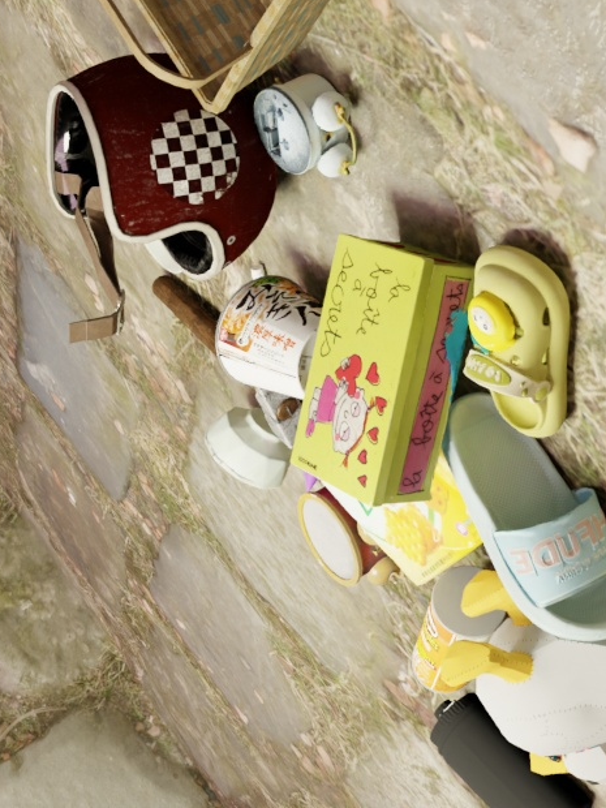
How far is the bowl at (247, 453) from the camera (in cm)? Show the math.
Edge pixels: (222, 414), (277, 487)
True size across the line of sight ≈ 11.3 cm
Size in the image = √((277 - 222)² + (487 - 414)²) = 91 px
Focal length ≈ 1200 px
Distance from the camera = focal length · true size / size in the image = 1200 · 11.3 / 91 = 149.0 cm
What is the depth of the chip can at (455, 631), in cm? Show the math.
Edge pixels: (476, 565), (438, 693)
True size across the line of sight ≈ 14.3 cm
Size in the image = √((476 - 438)² + (693 - 565)²) = 134 px
Distance from the camera = focal length · true size / size in the image = 1200 · 14.3 / 134 = 128.1 cm
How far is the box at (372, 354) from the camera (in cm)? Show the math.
Edge pixels: (412, 248), (356, 499)
True size across the line of sight ≈ 22.7 cm
Size in the image = √((412 - 356)² + (499 - 248)²) = 257 px
Distance from the camera = focal length · true size / size in the image = 1200 · 22.7 / 257 = 106.0 cm
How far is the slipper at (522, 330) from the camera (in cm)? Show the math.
Edge pixels: (520, 248), (514, 427)
True size across the line of sight ≈ 14.9 cm
Size in the image = √((520 - 514)² + (427 - 248)²) = 179 px
Distance from the camera = focal length · true size / size in the image = 1200 · 14.9 / 179 = 99.9 cm
